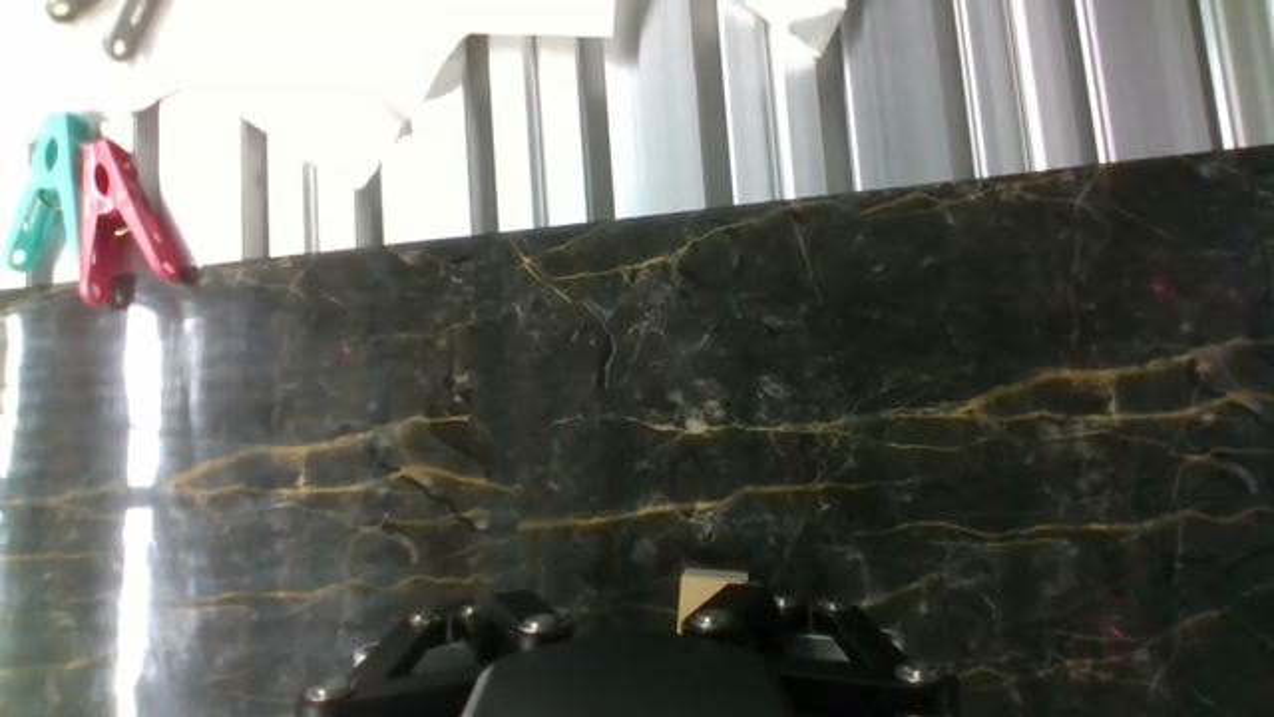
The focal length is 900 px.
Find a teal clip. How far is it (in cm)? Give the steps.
Location: (50, 198)
Endpoints: (38, 261), (74, 116)
Size in the image = sqrt((74 - 38)^2 + (261 - 116)^2) = 149 px
True size ≈ 5.1 cm
Depth = focal length * true size / size in the image = 900 * 5.1 / 149 = 30.8 cm
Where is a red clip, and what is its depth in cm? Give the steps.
Location: (116, 208)
Endpoints: (86, 144), (133, 269)
Size in the image = sqrt((133 - 86)^2 + (269 - 144)^2) = 134 px
True size ≈ 4.4 cm
Depth = focal length * true size / size in the image = 900 * 4.4 / 134 = 29.6 cm
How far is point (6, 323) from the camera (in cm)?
31.0
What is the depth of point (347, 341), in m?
0.298
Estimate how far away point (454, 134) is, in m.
0.306
